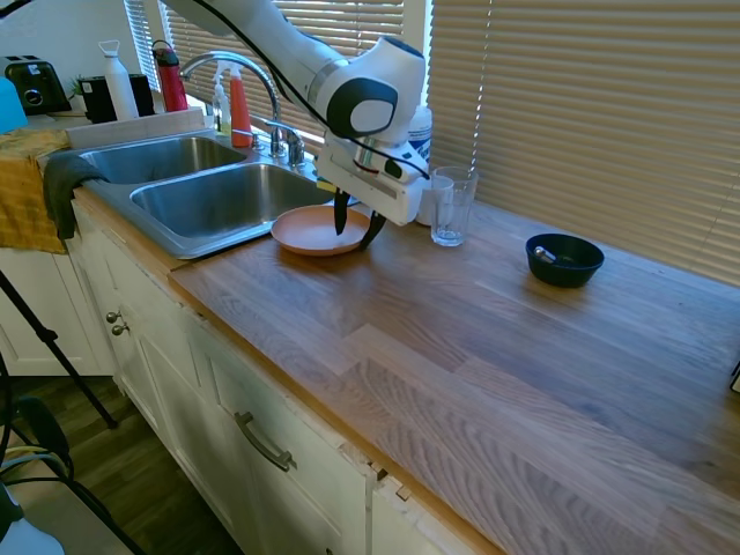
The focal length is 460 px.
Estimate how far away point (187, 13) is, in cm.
42.3
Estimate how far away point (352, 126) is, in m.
0.60
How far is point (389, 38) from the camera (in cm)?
61.1
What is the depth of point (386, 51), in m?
0.60
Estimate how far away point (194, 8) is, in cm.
41.4
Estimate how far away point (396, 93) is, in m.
0.62
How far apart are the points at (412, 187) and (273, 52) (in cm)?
26.9
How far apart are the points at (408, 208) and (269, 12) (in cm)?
32.4
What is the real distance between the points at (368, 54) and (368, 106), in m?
0.07
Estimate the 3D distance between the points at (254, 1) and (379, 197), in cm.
36.3
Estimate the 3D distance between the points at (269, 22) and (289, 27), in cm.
3.7
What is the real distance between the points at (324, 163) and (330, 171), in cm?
1.7
